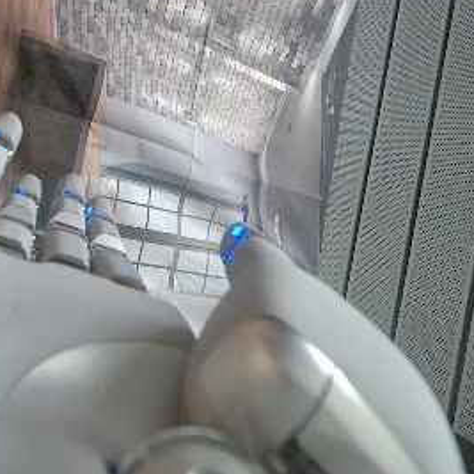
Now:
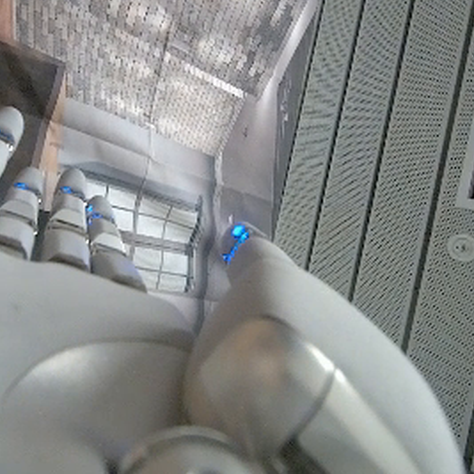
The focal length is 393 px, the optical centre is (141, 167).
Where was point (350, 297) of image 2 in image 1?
[398, 296]
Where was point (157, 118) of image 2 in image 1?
[198, 115]
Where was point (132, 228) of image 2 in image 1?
[176, 229]
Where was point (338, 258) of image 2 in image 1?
[383, 256]
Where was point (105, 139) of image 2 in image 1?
[148, 138]
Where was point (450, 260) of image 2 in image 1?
out of view
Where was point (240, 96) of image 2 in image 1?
[283, 90]
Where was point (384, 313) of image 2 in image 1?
[438, 313]
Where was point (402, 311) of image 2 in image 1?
[458, 311]
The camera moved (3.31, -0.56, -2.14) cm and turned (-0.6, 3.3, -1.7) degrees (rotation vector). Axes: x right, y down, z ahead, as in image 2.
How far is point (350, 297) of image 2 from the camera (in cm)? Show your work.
Match in image 1: (398, 296)
Lens distortion: small, but non-square pixels can throw off triangulation
Depth by eye ~ 139.4 cm
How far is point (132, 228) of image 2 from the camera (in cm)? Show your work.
Match in image 1: (176, 229)
Lens distortion: small, but non-square pixels can throw off triangulation
Depth by eye ~ 66.6 cm
